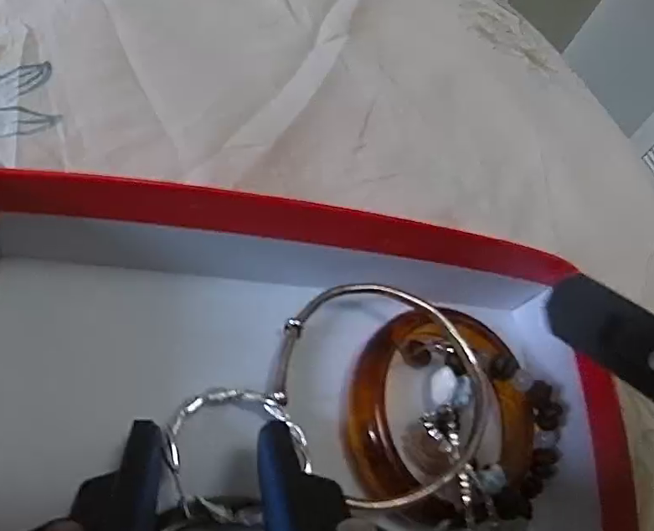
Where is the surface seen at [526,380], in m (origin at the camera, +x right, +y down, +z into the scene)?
(0.073, 0.039, 0.171)

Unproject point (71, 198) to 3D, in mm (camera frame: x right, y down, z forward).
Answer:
(-61, -17, 113)

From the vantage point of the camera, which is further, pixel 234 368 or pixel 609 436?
pixel 609 436

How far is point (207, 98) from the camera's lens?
0.185 metres

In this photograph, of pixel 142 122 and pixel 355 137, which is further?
pixel 355 137

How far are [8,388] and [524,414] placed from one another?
0.165 m

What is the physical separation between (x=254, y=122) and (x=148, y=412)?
11.5 cm

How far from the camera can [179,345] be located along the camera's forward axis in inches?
5.39

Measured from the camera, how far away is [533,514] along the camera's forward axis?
0.536 ft

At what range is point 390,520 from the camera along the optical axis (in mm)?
140

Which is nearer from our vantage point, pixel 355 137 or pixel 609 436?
pixel 609 436

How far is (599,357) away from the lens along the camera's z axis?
121 millimetres

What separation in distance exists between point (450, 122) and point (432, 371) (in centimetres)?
13.0

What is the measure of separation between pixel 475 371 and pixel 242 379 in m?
0.080

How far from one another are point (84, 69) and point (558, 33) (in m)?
1.692

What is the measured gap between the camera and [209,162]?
0.557 feet

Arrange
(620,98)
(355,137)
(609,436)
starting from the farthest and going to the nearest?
(620,98), (355,137), (609,436)

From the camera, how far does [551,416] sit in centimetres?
16.9

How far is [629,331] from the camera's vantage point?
0.115 metres

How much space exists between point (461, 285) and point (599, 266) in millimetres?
108

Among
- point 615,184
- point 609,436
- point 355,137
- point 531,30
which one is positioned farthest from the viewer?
point 531,30

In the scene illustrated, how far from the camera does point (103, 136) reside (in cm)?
15.7

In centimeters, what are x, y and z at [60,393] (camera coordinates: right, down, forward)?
(-6.7, 3.3, 11.6)
